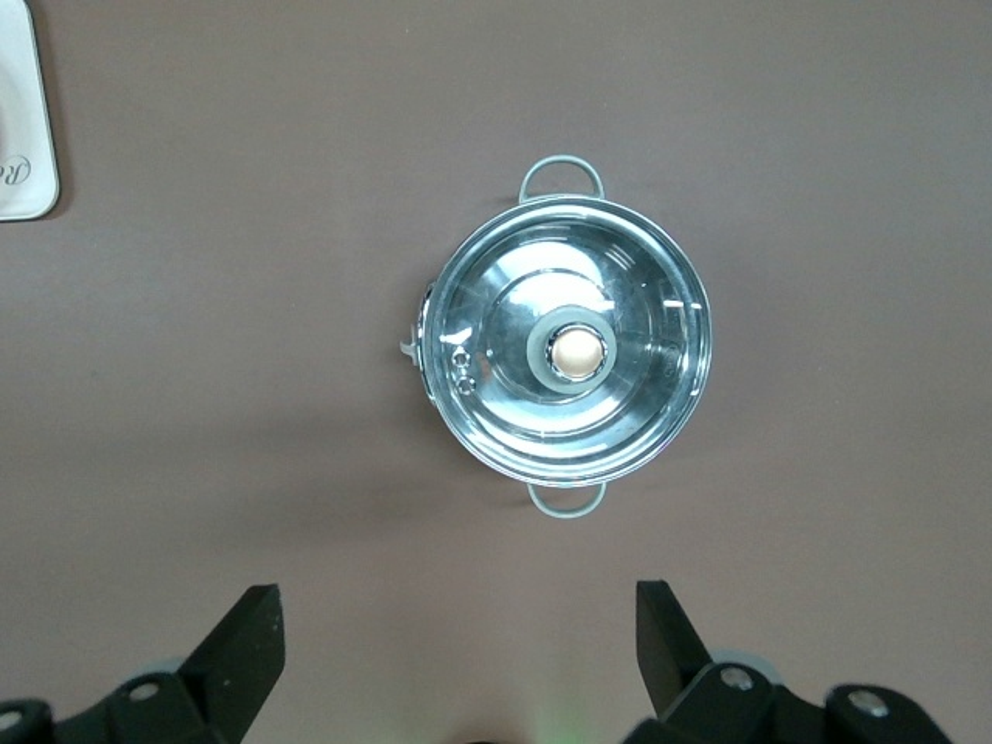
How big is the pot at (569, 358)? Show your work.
Real size ≈ 23.7 cm
Edges: (468, 448), (666, 234)
Size in the image = √((666 − 468)² + (448 − 234)²) = 292 px
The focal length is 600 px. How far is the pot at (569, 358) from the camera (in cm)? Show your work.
Depth = focal length × real size / size in the image = 600 × 23.7 / 292 = 48.7 cm
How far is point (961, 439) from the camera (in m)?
0.648
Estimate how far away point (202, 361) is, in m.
0.618
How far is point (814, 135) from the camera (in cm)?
60.3
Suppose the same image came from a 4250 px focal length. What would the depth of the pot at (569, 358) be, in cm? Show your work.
Depth = focal length × real size / size in the image = 4250 × 23.7 / 292 = 344.9 cm
